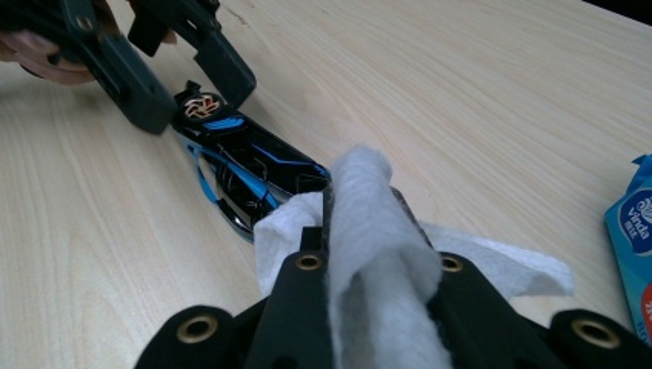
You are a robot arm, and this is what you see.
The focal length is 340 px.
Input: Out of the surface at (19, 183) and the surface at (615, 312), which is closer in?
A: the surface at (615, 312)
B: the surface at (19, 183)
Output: A: the surface at (615, 312)
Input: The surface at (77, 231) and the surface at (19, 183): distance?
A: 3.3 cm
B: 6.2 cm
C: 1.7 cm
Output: B: 6.2 cm
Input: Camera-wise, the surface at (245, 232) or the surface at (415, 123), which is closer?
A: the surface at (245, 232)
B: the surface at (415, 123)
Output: A: the surface at (245, 232)
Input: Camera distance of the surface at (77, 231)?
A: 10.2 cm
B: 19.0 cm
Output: B: 19.0 cm
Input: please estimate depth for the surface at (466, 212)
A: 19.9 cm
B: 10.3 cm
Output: A: 19.9 cm
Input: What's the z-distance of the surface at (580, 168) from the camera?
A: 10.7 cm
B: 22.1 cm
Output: B: 22.1 cm
